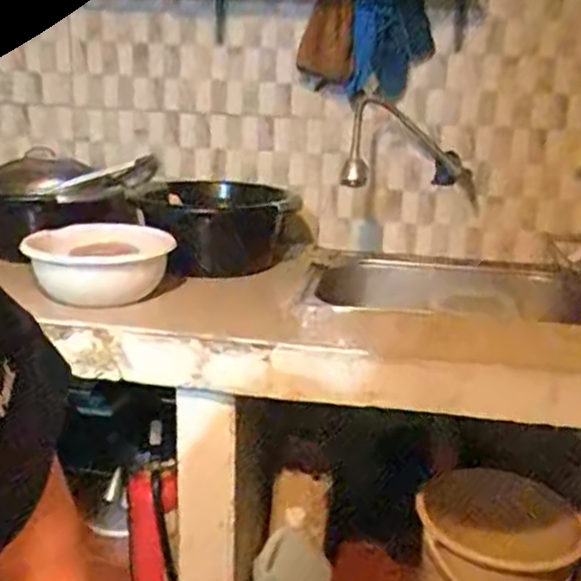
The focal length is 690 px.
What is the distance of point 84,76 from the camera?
5.620 feet

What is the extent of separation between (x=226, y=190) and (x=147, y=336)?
21.41 inches

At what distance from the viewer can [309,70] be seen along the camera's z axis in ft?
5.54

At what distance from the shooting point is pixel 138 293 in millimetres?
1390

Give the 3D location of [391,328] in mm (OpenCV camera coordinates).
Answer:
(226, 84, 1562)

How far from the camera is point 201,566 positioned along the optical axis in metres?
1.24

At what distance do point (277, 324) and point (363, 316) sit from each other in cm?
22.2

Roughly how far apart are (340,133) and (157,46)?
1.654 feet

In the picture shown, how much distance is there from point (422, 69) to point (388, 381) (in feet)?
2.85

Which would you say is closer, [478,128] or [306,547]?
[306,547]

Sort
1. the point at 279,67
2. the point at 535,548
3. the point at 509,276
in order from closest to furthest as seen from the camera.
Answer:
the point at 535,548 < the point at 509,276 < the point at 279,67

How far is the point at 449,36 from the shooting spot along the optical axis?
1.65 metres

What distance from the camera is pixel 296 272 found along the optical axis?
1.67 meters

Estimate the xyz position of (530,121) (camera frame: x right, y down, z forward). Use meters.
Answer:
(0.578, -0.408, 1.669)

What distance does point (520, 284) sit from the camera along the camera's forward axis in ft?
4.95

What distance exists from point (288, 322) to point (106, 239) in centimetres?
49.4

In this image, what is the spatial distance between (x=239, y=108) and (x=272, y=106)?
0.09 meters

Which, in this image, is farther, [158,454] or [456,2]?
[456,2]

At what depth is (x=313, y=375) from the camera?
1122 millimetres

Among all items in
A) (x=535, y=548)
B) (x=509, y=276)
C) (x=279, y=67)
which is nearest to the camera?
(x=535, y=548)

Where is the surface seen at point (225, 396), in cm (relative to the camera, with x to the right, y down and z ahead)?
(-11.0, 17.8, 117.2)

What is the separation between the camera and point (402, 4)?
5.342 feet

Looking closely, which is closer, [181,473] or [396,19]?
[181,473]
